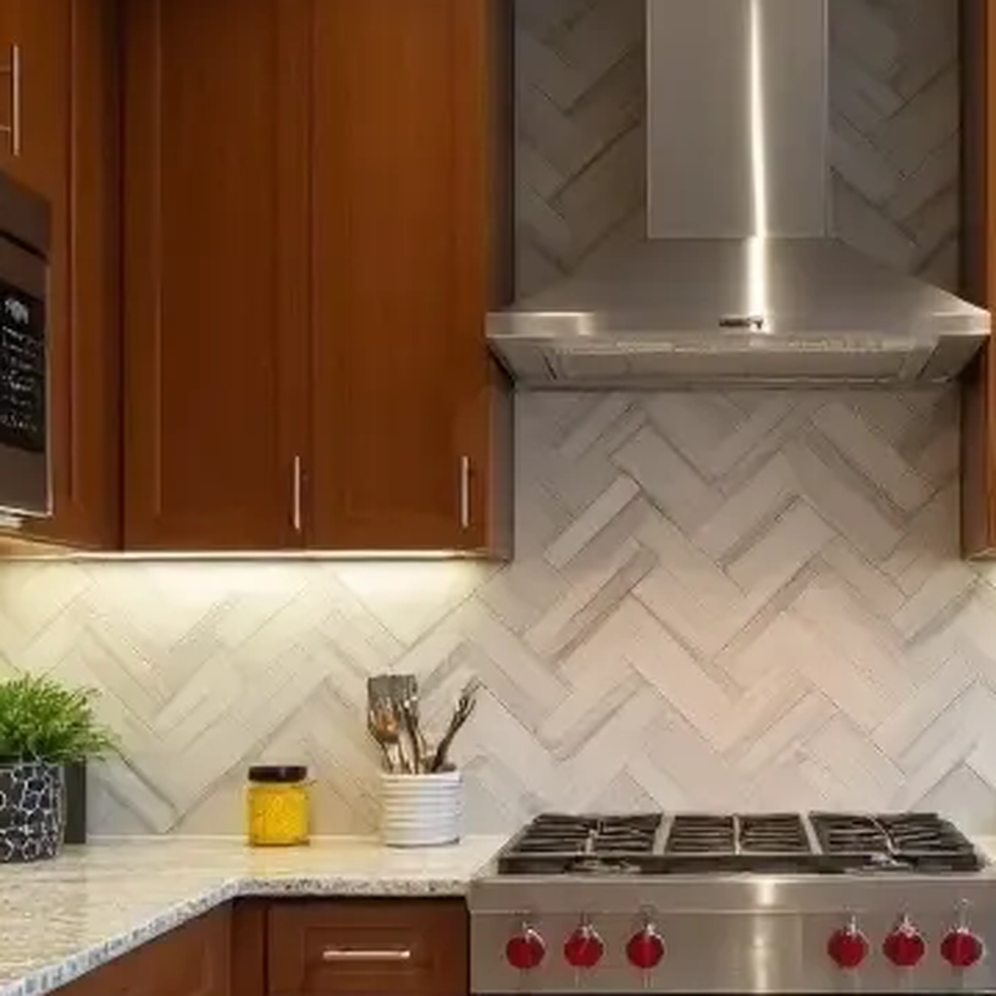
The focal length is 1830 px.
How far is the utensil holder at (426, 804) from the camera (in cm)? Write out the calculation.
Endpoints: (380, 809), (463, 809)
True size ≈ 14.2 cm
Apparent size = 463 - 380 = 83 px
Distance = focal length * true size / apparent size = 1830 * 14.2 / 83 = 313.1 cm
